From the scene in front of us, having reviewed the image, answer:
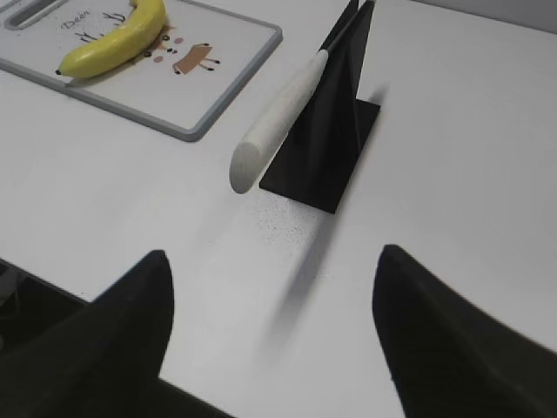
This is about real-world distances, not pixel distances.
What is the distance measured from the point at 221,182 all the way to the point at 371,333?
19.5 cm

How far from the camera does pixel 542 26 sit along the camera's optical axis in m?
0.571

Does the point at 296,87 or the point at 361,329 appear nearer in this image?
the point at 296,87

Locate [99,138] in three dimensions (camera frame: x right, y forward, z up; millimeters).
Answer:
(-190, 451, 58)

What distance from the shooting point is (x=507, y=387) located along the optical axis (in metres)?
0.060

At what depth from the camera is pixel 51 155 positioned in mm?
435

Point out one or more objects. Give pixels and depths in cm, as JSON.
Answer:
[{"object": "board", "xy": [226, 87], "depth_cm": 49.2}, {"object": "stand", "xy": [325, 131], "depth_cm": 37.3}]

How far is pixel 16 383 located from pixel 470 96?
0.518 metres

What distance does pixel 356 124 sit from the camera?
40.8 centimetres

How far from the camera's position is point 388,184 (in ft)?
1.365

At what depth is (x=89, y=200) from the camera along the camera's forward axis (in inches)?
15.84

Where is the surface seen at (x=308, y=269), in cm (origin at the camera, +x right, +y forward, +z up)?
(2.4, 36.1, -6.5)

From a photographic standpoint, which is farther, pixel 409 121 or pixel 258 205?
pixel 409 121

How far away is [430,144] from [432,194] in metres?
0.067

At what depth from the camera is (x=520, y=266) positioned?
14.33 inches

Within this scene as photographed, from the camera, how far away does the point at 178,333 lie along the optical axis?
32.9cm

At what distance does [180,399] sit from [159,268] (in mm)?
243

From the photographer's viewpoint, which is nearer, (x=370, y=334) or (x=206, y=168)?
(x=370, y=334)
